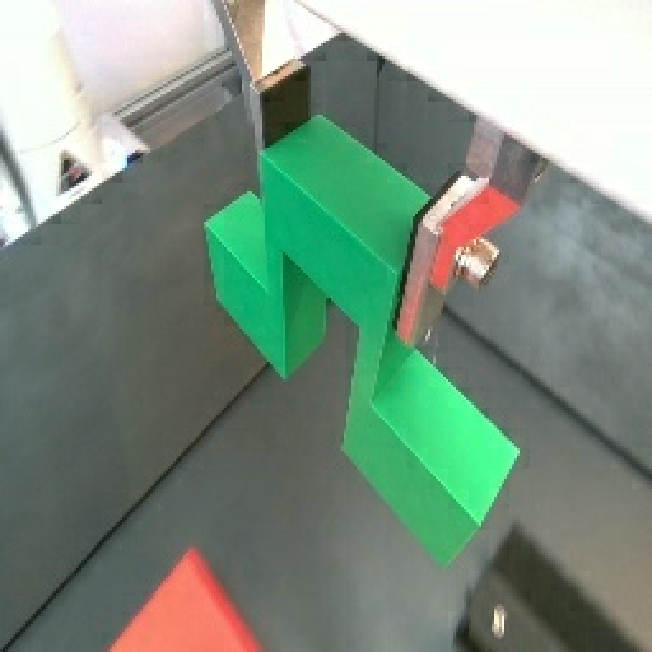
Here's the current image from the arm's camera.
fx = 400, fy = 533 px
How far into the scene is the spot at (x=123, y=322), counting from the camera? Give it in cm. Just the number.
37.6
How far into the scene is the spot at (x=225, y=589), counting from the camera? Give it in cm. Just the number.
35.7
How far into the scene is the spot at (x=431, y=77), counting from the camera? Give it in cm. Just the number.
7.5
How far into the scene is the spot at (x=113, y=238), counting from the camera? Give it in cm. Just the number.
36.9
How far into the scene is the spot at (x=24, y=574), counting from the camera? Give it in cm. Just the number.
33.6
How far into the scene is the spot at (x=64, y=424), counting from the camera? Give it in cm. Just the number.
35.1
